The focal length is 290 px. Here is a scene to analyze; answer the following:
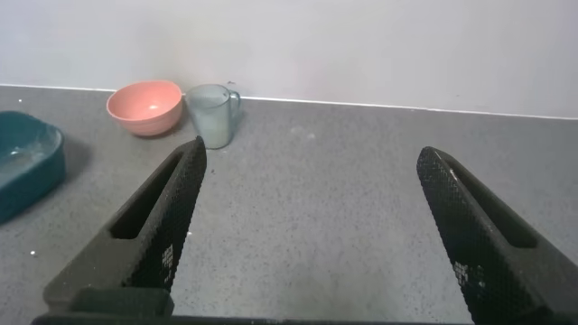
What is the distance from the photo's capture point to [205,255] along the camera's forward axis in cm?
44.0

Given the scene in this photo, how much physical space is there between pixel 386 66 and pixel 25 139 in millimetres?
761

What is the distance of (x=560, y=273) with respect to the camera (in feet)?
0.220

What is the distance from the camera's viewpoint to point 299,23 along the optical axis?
618 mm

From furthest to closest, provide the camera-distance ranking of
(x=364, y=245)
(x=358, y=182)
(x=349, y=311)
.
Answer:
(x=358, y=182)
(x=364, y=245)
(x=349, y=311)

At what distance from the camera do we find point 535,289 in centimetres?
6.3

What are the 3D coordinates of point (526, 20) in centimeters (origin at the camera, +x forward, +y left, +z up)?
(58.8, -48.7, 29.5)

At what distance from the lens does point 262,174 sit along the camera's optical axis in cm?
56.1

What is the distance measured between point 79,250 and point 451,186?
51.8 centimetres

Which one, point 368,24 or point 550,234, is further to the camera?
point 368,24

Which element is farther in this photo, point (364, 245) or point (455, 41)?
point (455, 41)

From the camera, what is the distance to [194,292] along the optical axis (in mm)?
401

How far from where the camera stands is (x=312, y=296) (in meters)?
0.403

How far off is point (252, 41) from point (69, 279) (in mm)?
658

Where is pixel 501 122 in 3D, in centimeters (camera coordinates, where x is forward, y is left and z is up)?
(71.2, -52.6, 10.6)

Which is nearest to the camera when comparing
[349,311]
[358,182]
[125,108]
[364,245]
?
[349,311]

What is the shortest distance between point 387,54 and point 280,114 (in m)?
0.276

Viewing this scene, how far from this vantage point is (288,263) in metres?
0.437

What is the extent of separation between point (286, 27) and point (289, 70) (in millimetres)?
98

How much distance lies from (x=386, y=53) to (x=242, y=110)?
0.354m

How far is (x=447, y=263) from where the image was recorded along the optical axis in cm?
44.5

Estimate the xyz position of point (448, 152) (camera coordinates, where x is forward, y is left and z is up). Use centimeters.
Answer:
(62.8, -34.8, 2.9)

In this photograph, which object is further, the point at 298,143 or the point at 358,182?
the point at 298,143
